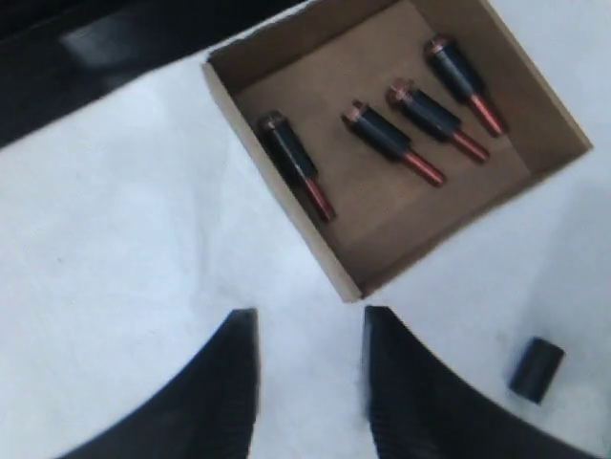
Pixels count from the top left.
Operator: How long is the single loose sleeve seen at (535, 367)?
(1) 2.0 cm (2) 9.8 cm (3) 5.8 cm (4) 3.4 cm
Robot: 4
